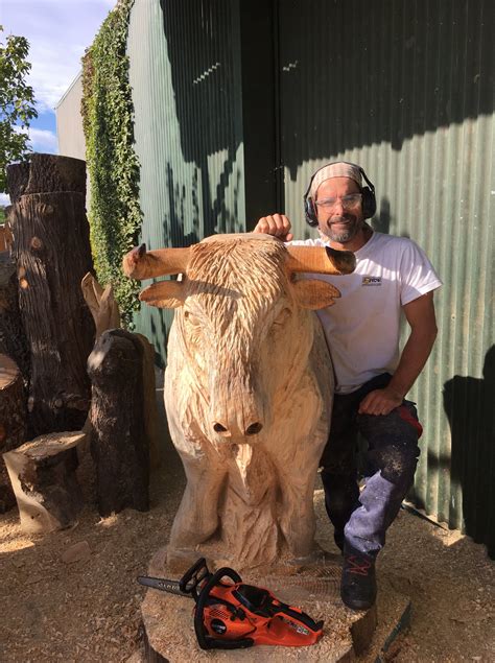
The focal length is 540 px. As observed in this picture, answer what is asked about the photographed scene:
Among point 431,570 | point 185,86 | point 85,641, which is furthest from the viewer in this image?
point 185,86

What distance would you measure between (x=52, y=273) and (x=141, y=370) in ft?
4.05

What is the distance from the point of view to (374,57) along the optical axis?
360 cm

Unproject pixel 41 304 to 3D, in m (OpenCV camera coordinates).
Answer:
(-1.70, -0.22, 4.42)

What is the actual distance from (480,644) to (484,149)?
8.35ft

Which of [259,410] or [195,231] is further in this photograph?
[195,231]

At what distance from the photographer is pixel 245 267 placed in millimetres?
1690

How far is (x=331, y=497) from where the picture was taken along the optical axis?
279 centimetres

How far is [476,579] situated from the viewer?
120 inches

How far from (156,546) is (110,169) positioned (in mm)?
7365

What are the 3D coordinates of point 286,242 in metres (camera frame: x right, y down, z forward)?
(0.17, -0.39, 2.34)

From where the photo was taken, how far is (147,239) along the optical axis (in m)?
8.52

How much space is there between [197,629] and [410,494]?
7.77 ft

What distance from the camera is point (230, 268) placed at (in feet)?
5.54

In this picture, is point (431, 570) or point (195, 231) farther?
point (195, 231)

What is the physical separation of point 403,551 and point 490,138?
2.49m

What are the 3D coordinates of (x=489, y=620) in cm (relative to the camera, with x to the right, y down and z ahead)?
(124, 149, 275)

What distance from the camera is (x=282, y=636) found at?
1927mm

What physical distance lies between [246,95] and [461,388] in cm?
300

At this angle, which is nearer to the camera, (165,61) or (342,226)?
(342,226)

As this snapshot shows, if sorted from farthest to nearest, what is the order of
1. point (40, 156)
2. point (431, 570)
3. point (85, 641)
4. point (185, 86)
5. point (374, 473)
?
point (185, 86), point (40, 156), point (431, 570), point (85, 641), point (374, 473)

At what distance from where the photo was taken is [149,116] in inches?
299

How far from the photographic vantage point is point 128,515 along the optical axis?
381 cm
